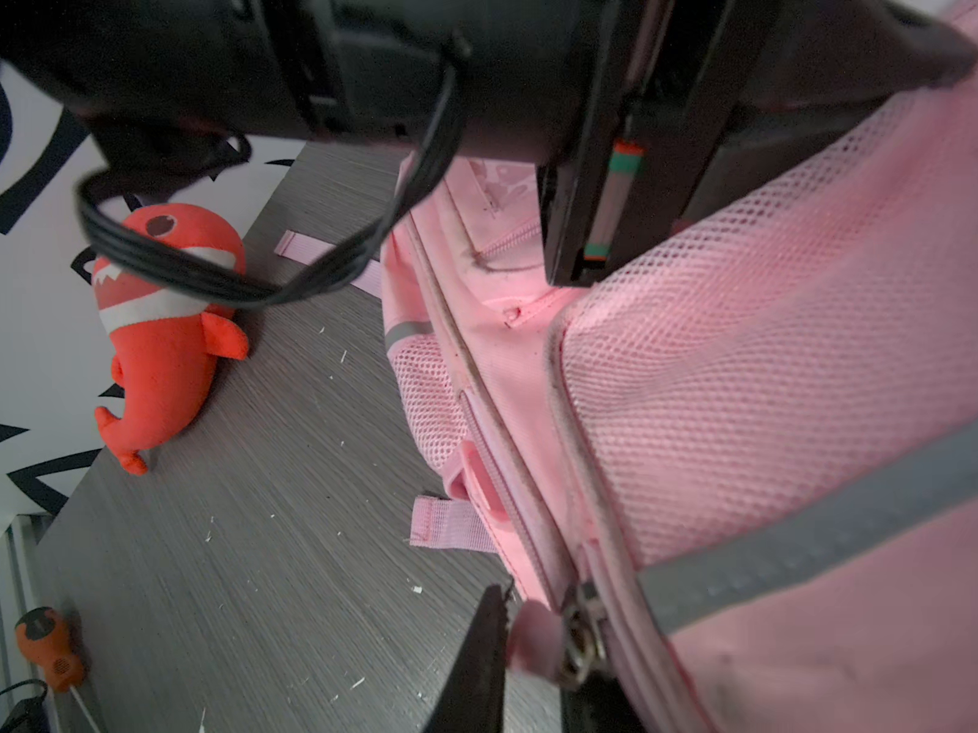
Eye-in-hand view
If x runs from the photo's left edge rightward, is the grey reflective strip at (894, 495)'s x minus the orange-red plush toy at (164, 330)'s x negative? no
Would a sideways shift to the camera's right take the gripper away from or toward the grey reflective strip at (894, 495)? toward
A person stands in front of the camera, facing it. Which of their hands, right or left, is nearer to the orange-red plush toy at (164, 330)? right
